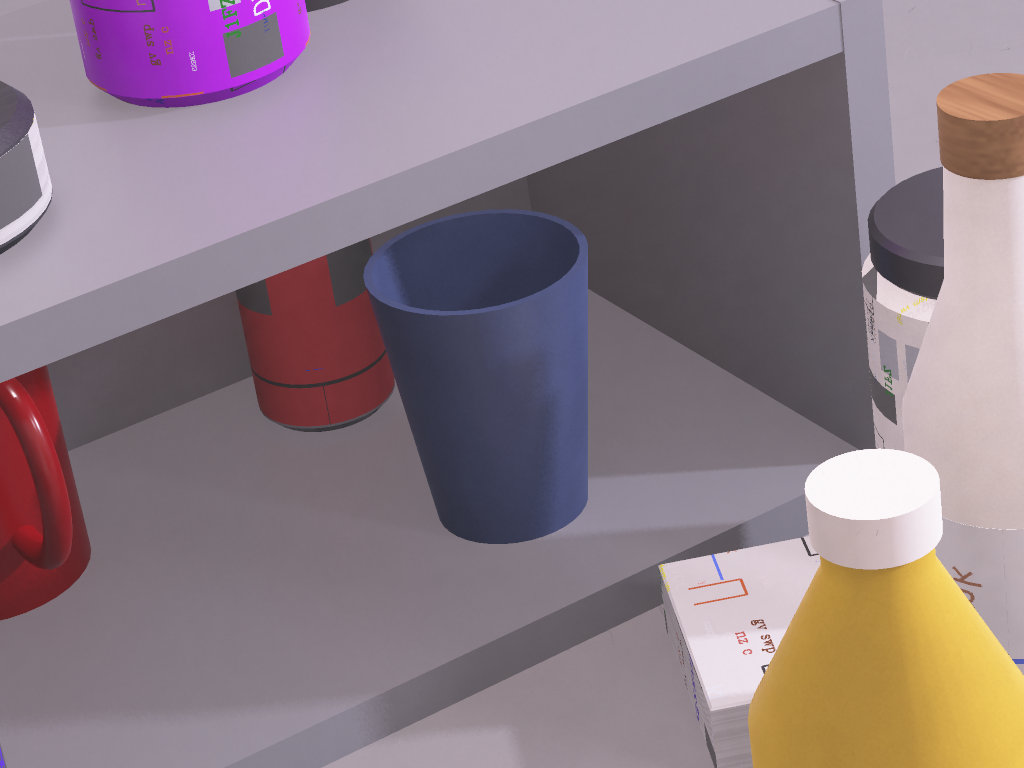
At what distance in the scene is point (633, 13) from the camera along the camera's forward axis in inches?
36.77

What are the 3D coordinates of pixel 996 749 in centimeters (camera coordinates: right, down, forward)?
(11.0, 8.3, 64.1)

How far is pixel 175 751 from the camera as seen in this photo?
906mm

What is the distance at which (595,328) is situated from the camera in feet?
3.659

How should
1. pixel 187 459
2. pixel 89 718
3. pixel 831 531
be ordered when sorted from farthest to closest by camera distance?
1. pixel 187 459
2. pixel 89 718
3. pixel 831 531

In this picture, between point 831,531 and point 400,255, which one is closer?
point 831,531

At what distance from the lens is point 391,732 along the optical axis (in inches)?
36.49

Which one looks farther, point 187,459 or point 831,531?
point 187,459

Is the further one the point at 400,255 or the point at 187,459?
the point at 187,459

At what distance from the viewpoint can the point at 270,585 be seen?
98.4cm

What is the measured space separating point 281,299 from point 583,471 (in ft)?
0.443

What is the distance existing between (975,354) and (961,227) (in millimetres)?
35

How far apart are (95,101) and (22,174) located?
0.101 meters

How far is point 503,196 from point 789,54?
0.258 meters

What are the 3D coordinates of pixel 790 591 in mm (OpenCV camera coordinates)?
(90, 67, 919)

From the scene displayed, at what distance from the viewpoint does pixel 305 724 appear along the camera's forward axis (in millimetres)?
909

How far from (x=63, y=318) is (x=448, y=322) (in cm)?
16.6

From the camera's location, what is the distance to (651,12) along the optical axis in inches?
36.72

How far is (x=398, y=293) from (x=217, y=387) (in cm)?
15.0

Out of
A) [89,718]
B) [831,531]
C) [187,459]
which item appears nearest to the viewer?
[831,531]

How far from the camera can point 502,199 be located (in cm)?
115.3

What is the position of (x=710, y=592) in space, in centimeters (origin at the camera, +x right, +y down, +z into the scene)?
(6.5, 6.8, 92.5)

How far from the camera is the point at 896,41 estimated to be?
1.362 metres
